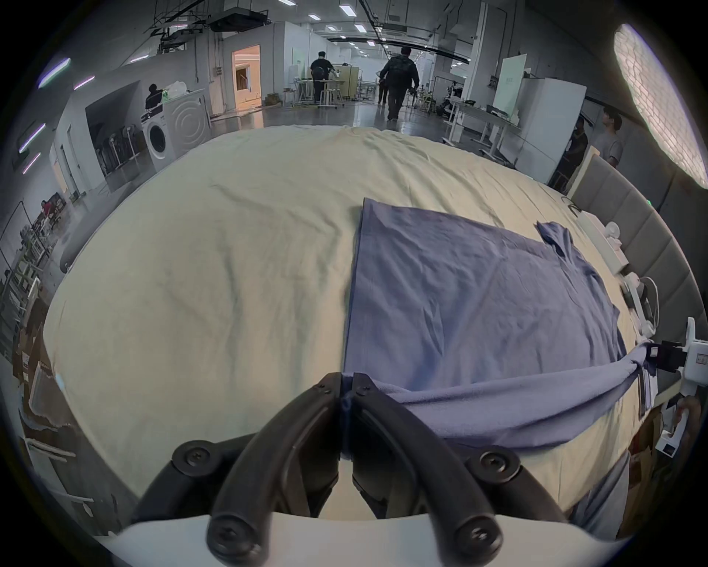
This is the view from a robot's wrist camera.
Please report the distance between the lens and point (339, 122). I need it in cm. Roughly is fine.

Estimated at 287 cm.

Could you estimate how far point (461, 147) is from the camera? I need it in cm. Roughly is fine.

Somewhere near 260 cm.

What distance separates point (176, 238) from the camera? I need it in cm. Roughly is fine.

I'd estimate 27 cm.

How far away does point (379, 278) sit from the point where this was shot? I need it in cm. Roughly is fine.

Around 25 cm.

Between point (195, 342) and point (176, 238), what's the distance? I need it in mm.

About 213 mm.

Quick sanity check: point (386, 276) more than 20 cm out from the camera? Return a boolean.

True

